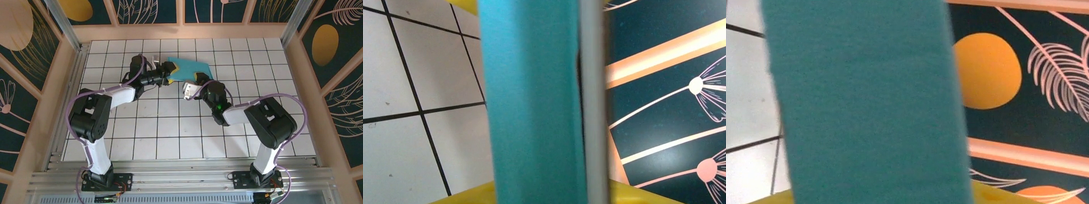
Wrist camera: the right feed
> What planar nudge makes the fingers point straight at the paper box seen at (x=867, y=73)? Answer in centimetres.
0.5 cm left; 5.0 cm up
